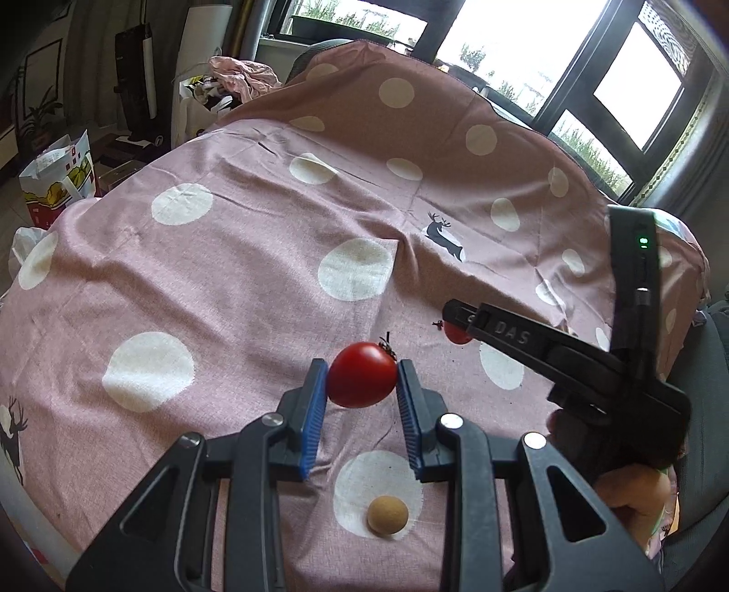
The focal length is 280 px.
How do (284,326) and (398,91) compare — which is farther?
(398,91)

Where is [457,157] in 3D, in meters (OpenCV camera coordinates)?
(0.175, -0.268, 0.465)

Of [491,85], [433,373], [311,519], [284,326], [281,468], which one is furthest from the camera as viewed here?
[491,85]

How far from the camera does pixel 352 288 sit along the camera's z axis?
22.5cm

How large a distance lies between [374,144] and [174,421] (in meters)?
0.500

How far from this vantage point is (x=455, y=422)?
74 mm

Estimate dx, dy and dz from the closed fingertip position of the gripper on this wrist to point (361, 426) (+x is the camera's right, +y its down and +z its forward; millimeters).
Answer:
(-3, 54, 50)

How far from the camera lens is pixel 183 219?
0.221m

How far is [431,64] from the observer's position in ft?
2.629

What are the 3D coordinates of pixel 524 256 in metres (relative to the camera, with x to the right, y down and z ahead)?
(0.267, -0.070, 0.413)

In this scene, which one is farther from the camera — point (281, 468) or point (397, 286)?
point (397, 286)

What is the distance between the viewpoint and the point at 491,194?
0.447 metres

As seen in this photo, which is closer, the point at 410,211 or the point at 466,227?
the point at 410,211

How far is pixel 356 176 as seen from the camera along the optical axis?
375 mm

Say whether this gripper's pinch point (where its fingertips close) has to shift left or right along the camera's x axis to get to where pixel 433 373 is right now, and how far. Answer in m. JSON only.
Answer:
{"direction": "right", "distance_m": 0.059}

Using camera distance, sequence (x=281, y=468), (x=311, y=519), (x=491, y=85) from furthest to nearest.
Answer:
(x=491, y=85)
(x=311, y=519)
(x=281, y=468)

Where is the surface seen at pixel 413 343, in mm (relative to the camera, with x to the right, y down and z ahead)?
(42, 40, 241)

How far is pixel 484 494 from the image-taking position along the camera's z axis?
48 mm

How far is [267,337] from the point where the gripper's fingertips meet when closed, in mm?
91

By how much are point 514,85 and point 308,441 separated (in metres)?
1.390

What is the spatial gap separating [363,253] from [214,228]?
0.143 m

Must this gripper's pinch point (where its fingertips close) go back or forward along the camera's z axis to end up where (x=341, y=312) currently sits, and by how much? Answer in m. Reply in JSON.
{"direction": "forward", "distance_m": 0.075}

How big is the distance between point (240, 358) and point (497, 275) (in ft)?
1.090

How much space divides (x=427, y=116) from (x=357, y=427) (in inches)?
20.68

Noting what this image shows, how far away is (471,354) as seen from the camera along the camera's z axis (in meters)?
0.258

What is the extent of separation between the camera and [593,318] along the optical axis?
416mm

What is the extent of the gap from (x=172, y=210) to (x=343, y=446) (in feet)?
0.861
